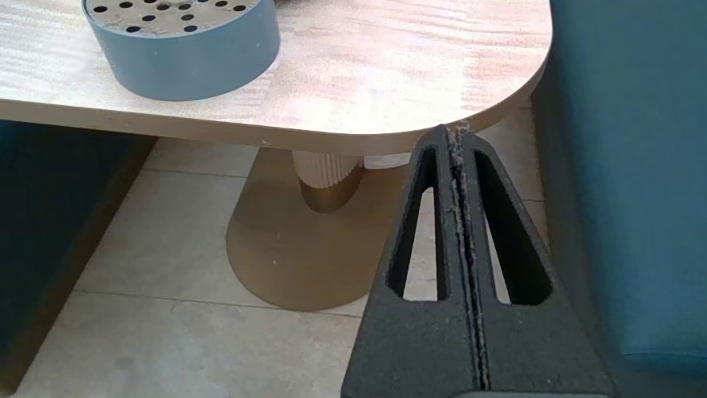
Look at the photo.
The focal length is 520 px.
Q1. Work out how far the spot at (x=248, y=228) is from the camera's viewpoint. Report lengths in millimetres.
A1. 1193 millimetres

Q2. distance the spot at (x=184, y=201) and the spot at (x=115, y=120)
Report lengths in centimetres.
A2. 93.0 centimetres

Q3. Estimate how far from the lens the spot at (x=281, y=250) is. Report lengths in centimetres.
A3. 115.0 centimetres

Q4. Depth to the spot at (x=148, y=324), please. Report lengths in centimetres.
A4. 105.2 centimetres

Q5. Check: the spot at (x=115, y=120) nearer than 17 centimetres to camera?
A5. No

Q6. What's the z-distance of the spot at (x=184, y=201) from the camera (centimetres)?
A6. 124.4 centimetres

